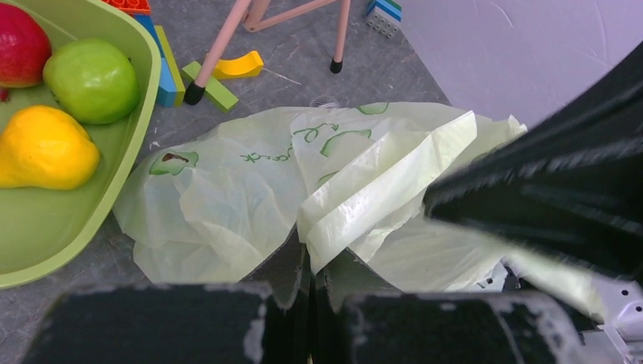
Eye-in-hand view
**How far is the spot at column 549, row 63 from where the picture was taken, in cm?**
63.4

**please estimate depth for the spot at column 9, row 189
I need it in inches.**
12.1

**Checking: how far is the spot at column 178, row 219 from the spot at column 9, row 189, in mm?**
160

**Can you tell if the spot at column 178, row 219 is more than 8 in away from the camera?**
yes

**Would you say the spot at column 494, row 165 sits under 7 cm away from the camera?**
no

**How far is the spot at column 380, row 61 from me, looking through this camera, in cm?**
68.5

